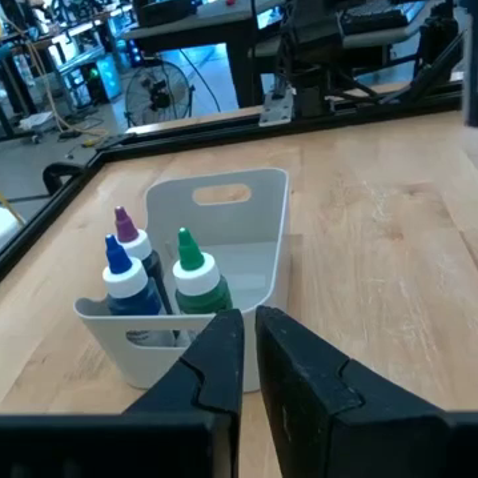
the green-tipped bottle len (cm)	5.0
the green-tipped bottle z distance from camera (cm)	26.4
